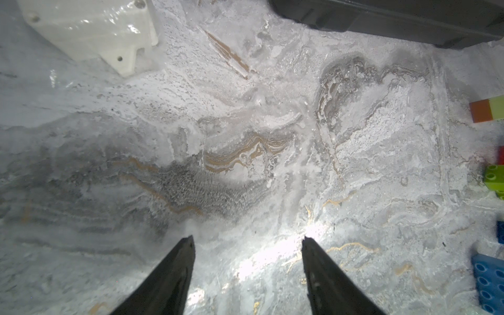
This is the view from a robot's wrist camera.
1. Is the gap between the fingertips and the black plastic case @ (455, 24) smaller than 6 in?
no
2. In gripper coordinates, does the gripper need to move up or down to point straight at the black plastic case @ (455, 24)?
up
